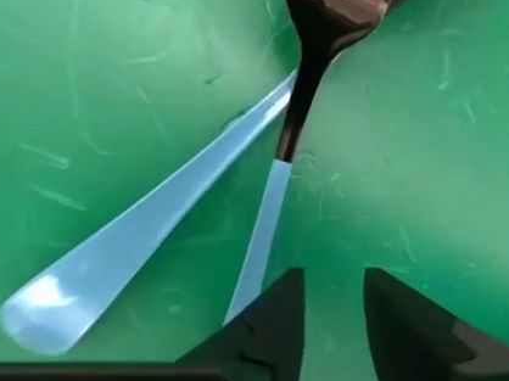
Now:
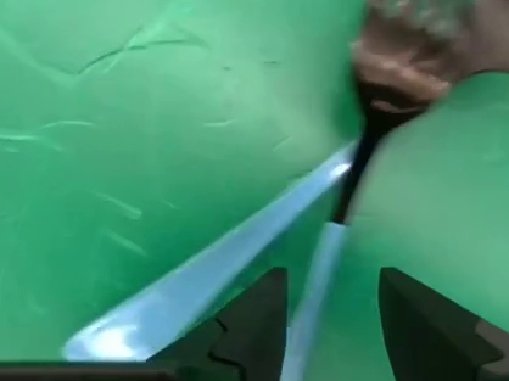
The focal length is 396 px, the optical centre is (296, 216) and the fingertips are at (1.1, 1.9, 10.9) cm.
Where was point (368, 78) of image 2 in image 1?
[305, 0]
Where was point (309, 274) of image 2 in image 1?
[258, 215]
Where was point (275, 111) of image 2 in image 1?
[209, 42]
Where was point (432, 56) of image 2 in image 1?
out of view
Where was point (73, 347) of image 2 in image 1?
[9, 313]
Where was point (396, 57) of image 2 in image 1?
out of view
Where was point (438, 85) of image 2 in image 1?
[379, 5]
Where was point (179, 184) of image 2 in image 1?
[108, 127]
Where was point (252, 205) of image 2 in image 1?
[191, 147]
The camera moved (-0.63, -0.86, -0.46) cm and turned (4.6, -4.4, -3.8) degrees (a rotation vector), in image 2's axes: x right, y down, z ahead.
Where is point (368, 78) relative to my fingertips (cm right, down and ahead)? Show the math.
Same point in image 1: (305, 0)
Lens distortion: small
Without the rotation = (305, 0) rotated by (-4.6, 4.4, 3.8) degrees = (347, 40)
Disparity in y = 40 - 78 = -38 px
Pixels from centre = 40 - 216 = -176 px
Depth = (focal length * move down - pixels from centre * move ahead) / disparity = (396 * (-0.86) - (-176) * (-0.46)) / (-38) = (-340.56 - 80.96) / (-38) = -421.52 / (-38) = 11.1 cm
Right of the camera = (x - centre x) * depth / focal length = (368 - 296) * 11.1 / 396 = 2.0 cm
Down from the camera = (y - centre y) * depth / focal length = (78 - 216) * 11.1 / 396 = -3.9 cm
From the fingertips = (right, down, depth) - fingertips = (2.0, -3.9, 11.1) - (1.1, 1.9, 10.9) = (0.9, -5.8, 0.2) cm
Between the fingers? no
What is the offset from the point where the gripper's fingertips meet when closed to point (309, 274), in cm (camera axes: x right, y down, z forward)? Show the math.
Same point in image 1: (258, 215)
Lens distortion: small
Without the rotation = (258, 215) rotated by (-4.6, 4.4, 3.8) degrees = (288, 245)
Disparity in y = 245 - 274 = -29 px
Pixels from centre = 245 - 216 = 29 px
Depth = (focal length * move down - pixels from centre * move ahead) / disparity = (396 * (-0.86) - 29 * (-0.46)) / (-29) = (-340.56 - (-13.34)) / (-29) = -327.22 / (-29) = 11.3 cm
Right of the camera = (x - centre x) * depth / focal length = (309 - 296) * 11.3 / 396 = 0.4 cm
Down from the camera = (y - centre y) * depth / focal length = (274 - 216) * 11.3 / 396 = 1.7 cm
From the fingertips = (right, down, depth) - fingertips = (0.4, 1.7, 11.3) - (1.1, 1.9, 10.9) = (-0.7, -0.2, 0.4) cm
Between the fingers? yes
